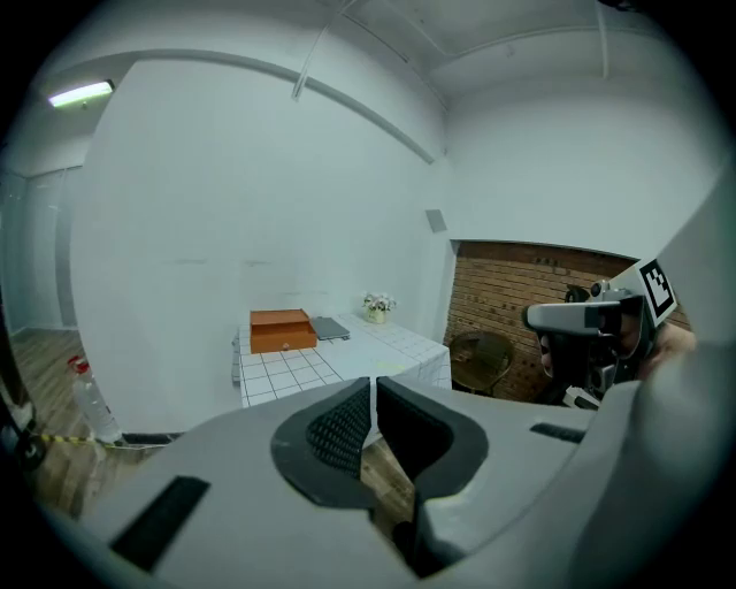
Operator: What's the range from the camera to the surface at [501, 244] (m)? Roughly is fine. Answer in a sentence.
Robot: In this image, the depth of the surface at [501, 244] is roughly 1.2 m.
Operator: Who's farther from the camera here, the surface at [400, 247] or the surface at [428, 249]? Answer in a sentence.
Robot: Seen from the camera, of the surface at [400, 247] and the surface at [428, 249] the further one is the surface at [428, 249].
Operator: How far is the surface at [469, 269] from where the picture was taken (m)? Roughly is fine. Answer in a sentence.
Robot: The surface at [469, 269] sits 1.5 m from the camera.
